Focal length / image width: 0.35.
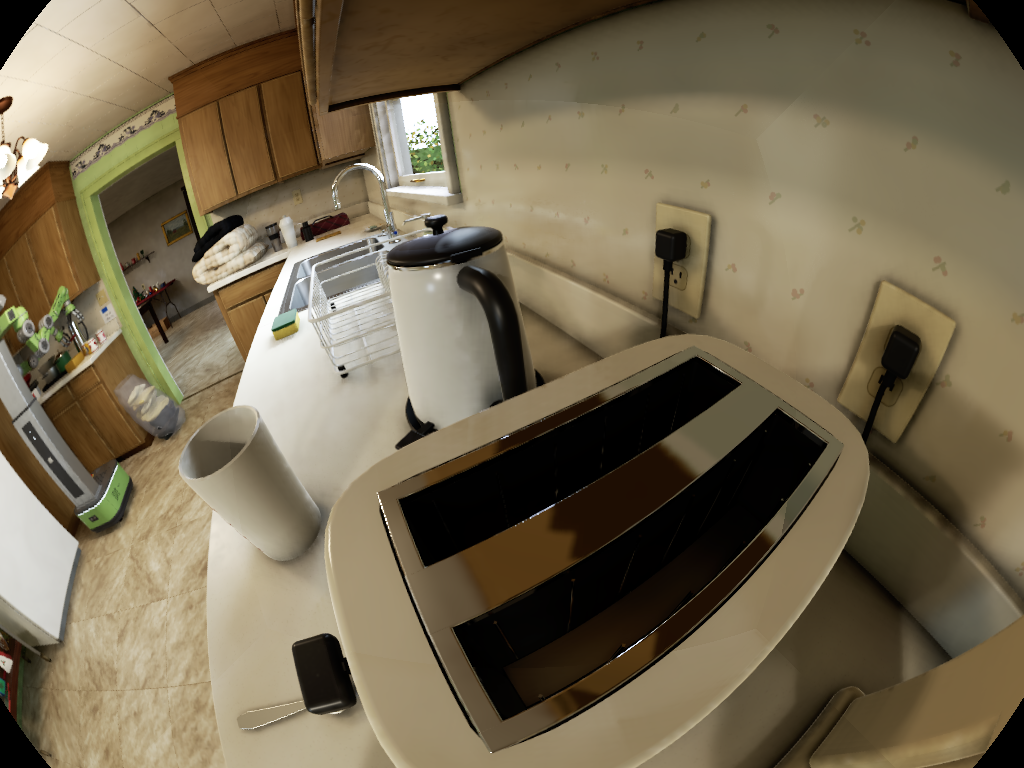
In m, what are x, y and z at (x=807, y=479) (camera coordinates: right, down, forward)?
(0.119, 0.039, 0.108)

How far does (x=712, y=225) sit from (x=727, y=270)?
0.046 meters

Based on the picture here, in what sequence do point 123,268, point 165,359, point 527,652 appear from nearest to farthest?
1. point 527,652
2. point 165,359
3. point 123,268

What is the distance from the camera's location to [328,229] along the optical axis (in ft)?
6.837

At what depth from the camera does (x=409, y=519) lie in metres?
0.134

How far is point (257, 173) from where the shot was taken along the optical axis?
166.6 cm

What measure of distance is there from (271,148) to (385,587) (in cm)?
269.7

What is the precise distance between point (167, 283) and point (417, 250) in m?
7.509

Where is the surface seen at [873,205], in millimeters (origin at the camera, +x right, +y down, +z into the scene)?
(257, -127, 141)

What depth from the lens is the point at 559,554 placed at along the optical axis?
0.106 meters

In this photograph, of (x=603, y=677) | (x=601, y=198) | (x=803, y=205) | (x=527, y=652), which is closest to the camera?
(x=603, y=677)

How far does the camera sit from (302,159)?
177.9cm

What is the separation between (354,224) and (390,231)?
1.082 metres

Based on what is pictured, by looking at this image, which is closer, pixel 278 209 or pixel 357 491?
pixel 357 491

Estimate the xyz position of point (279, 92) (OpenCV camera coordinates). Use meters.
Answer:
(-1.494, -1.874, 1.438)

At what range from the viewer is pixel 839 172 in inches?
6.07

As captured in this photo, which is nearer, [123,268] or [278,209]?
[278,209]

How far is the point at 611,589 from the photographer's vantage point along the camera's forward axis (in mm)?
146

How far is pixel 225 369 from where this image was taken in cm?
265.3

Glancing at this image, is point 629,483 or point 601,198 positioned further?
point 601,198

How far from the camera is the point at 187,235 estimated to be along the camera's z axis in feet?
13.831

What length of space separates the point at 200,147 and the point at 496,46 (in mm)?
2450

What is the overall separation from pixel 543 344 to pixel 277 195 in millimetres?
2669
